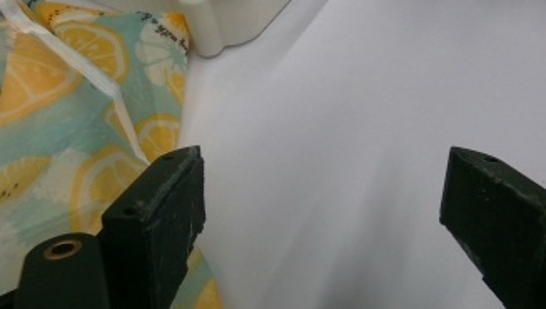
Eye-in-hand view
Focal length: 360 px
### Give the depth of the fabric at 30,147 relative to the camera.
About 5 inches.

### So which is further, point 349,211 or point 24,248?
Point 349,211.

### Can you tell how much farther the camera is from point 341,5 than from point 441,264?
About 3 inches.

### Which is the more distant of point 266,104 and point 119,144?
Point 266,104.

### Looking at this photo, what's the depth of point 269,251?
About 6 inches.

